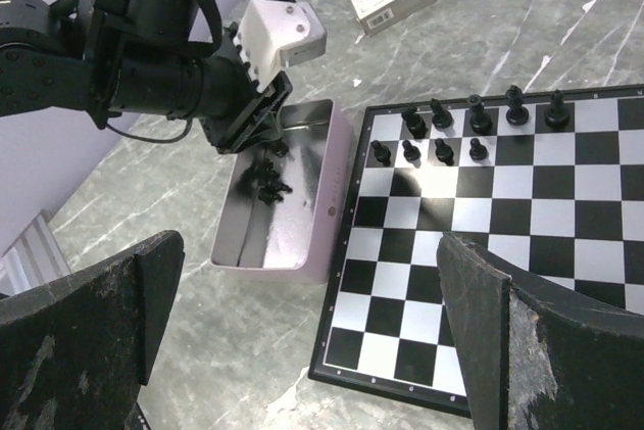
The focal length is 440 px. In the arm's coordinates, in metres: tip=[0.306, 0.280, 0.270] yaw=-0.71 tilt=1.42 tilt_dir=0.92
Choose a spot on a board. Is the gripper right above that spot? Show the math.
Board: at (575, 201)
Spot straight below the gripper: (452, 359)
Offset right in the image ≈ 0.113 m
Offset up in the image ≈ 0.109 m
Image right, in the arm's axes = (cos(yaw), sin(yaw)) = (cos(-0.71), sin(-0.71)) = (0.758, -0.652)
Image up, in the arm's axes = (-sin(yaw), cos(yaw)) = (0.652, 0.758)
Move = offset right × image right + offset up × image up = 0.113 × (0.758, -0.652) + 0.109 × (0.652, 0.758) = (0.157, 0.009) m
New position = tip + move = (0.306, 0.280) + (0.157, 0.009) = (0.463, 0.289) m
Length of the move = √(0.157² + 0.009²) = 0.157 m
Lined up (within 0.02 m)? 0.157 ≥ 0.02, so no
